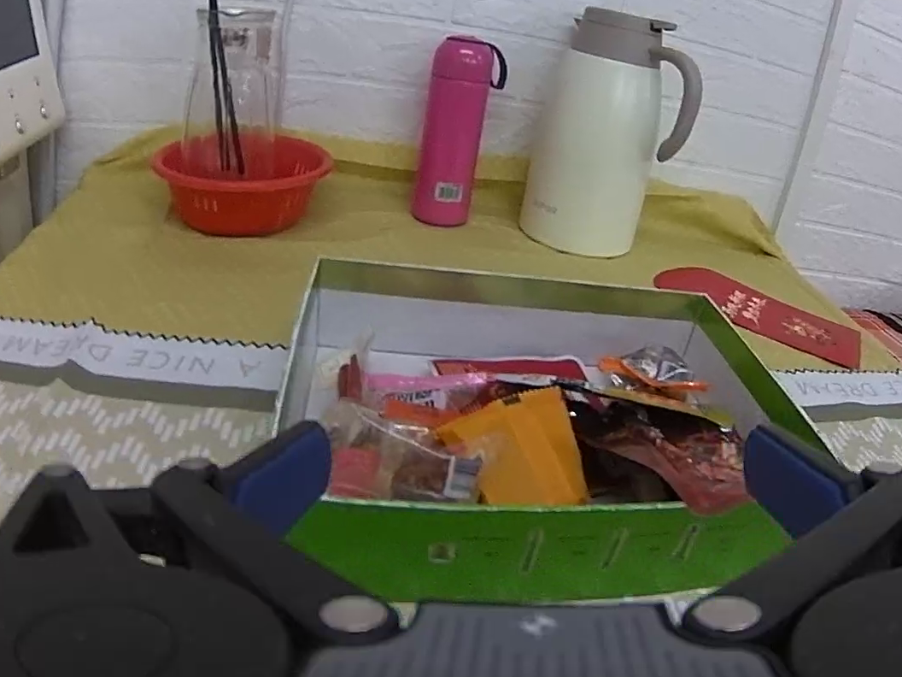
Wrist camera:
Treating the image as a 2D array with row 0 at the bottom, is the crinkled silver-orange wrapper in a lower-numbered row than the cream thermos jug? yes
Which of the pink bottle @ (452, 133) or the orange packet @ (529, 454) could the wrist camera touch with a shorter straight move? the orange packet
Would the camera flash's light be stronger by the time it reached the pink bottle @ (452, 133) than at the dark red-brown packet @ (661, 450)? no
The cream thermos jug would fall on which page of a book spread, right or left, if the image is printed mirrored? left
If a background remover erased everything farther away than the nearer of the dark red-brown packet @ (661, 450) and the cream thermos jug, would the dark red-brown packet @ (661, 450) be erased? no
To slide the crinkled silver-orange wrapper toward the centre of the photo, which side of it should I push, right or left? right
